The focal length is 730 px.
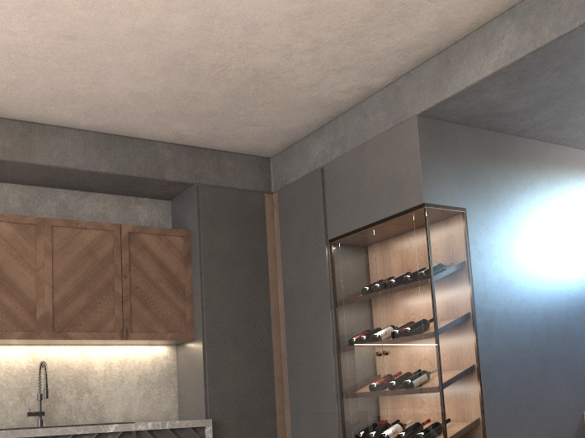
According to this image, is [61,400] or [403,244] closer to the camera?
[403,244]

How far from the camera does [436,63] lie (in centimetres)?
455

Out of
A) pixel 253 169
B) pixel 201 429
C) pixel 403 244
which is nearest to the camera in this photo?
pixel 403 244

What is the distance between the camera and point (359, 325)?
194 inches

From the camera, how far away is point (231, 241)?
5.68 metres

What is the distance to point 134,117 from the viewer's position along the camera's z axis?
202 inches

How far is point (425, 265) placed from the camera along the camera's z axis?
14.6ft

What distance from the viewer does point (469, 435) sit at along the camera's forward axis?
14.0 feet

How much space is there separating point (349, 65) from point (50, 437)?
9.89ft

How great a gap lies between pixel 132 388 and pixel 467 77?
10.7 feet

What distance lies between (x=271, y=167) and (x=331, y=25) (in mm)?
2072

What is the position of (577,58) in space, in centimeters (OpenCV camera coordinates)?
(151, -83, 407)

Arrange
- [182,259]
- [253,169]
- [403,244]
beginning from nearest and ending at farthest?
[403,244], [182,259], [253,169]

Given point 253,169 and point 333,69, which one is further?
point 253,169

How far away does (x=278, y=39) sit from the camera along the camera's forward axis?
4246 millimetres

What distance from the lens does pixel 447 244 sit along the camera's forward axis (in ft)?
14.9

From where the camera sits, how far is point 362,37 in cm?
430

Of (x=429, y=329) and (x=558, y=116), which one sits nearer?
(x=429, y=329)

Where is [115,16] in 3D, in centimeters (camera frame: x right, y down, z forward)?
(-92, -104, 389)

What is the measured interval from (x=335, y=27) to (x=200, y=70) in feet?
2.89

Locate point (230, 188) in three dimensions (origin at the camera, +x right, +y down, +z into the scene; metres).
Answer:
(-0.49, -0.24, 5.83)

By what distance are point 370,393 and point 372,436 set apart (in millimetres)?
281

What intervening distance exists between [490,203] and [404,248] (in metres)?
0.67
